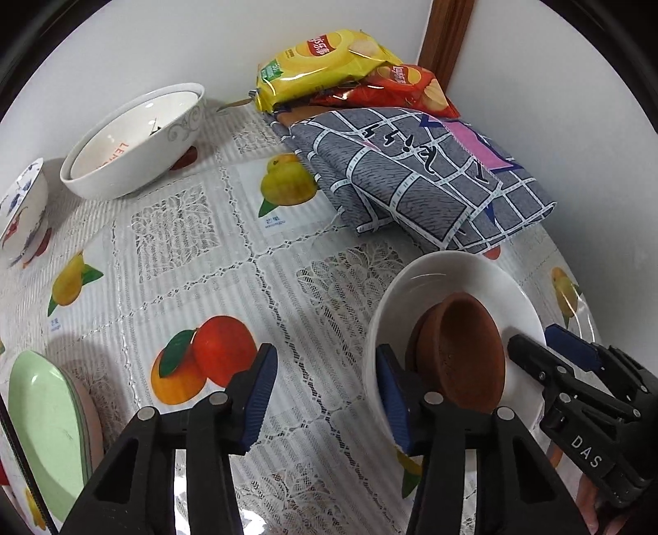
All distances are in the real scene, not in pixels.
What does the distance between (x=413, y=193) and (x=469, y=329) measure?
90 mm

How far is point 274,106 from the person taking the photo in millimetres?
256

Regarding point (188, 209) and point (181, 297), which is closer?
point (181, 297)

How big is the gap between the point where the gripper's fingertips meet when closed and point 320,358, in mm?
30

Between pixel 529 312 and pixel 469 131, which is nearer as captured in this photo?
pixel 529 312

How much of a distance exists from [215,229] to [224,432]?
6.68 inches

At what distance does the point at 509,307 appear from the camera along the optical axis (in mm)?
131

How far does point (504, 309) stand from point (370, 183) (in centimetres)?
12.3

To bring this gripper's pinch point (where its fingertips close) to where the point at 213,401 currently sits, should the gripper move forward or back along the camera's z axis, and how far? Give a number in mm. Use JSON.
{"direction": "back", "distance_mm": 60}

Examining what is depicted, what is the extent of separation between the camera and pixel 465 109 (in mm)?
366

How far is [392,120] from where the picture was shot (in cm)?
21.3

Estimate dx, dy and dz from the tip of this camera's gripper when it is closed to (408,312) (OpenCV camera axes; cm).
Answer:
(4.6, -2.0, 0.2)

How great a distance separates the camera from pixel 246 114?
0.28 meters

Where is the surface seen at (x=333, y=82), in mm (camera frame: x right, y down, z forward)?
(10, -245, 233)

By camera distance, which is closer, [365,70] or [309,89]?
[365,70]

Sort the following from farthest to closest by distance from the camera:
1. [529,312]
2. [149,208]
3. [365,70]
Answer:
[365,70] → [149,208] → [529,312]

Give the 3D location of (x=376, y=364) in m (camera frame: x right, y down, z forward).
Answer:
(0.021, 0.033, 0.102)

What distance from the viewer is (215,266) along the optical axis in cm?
17.9

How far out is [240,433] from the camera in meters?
0.06

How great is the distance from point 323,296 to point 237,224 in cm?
9.4

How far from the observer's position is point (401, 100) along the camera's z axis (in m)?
0.26

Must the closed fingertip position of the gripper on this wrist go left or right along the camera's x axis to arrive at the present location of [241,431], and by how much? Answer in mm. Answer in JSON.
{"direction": "left", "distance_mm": 25}

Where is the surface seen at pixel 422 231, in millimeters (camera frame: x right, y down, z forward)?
(60, -34, 144)

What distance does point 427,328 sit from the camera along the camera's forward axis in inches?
4.50

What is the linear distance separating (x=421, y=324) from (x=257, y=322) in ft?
0.34

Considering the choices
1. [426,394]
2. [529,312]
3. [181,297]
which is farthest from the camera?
[181,297]

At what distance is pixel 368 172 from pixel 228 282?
12.6 cm
